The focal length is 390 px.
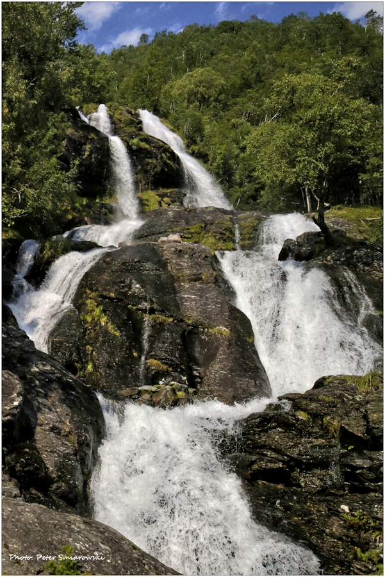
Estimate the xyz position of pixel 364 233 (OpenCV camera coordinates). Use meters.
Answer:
(11.40, -3.68, 26.12)

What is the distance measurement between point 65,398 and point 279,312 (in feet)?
40.1

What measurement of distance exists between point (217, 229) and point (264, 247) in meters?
3.53

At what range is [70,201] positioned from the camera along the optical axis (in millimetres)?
30141

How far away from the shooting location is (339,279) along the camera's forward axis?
68.1 ft

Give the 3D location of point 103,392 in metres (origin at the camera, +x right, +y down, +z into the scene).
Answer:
(-3.25, 3.77, 14.34)

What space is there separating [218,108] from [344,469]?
6276 cm

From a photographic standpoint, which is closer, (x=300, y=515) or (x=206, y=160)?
(x=300, y=515)

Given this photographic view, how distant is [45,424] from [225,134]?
51.0 metres

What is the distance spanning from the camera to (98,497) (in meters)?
9.98

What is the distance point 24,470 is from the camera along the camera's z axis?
8.62m

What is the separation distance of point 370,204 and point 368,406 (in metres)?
29.9

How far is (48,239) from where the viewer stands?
24.5 metres

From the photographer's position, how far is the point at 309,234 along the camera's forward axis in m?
24.4

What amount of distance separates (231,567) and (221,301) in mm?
11461

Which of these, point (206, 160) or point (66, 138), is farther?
point (206, 160)

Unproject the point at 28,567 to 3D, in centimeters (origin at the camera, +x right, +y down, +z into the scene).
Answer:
(-240, 408, 576)

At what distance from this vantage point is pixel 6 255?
20922 millimetres

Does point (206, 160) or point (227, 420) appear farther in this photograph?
point (206, 160)

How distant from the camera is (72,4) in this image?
98.5 ft

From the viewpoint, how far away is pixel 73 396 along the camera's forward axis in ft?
37.1

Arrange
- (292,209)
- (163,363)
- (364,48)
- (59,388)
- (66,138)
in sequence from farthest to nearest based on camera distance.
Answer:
(364,48)
(292,209)
(66,138)
(163,363)
(59,388)

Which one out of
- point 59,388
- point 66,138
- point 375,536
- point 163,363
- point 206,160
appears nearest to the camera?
point 375,536
